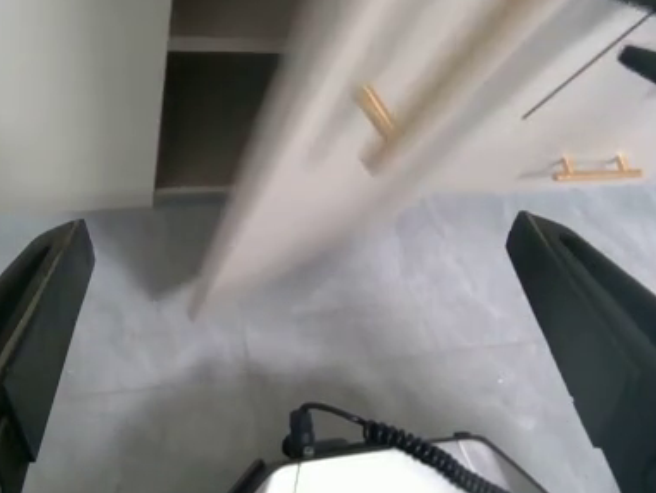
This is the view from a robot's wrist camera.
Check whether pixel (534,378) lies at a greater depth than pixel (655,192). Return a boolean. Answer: False
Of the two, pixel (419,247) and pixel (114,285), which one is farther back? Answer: Pixel (419,247)
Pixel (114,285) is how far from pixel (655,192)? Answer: 103.2 cm
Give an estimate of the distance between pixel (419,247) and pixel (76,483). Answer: 60.3 cm
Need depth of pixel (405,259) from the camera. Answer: 90.7 cm
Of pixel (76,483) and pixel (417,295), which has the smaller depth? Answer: Pixel (76,483)
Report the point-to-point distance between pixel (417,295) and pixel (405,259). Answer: 6.0 cm
